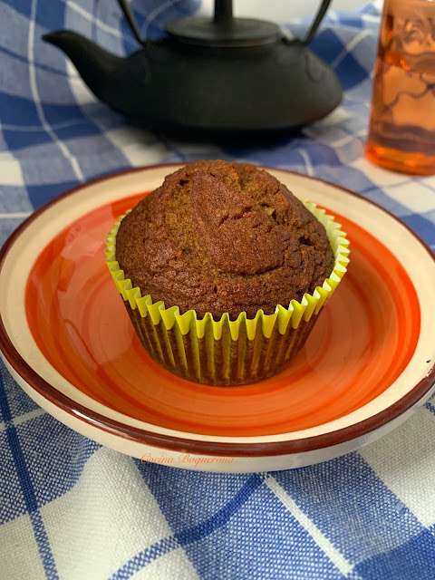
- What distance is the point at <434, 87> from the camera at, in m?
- Somewhere near 0.412m.
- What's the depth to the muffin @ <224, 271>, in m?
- It's about 0.286m away.
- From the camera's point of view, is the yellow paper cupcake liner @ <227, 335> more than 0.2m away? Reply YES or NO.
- YES
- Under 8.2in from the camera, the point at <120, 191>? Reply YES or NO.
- NO
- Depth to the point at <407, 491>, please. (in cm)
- I'd say 27.1cm.
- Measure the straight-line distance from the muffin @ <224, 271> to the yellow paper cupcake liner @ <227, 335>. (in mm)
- Approximately 21mm.
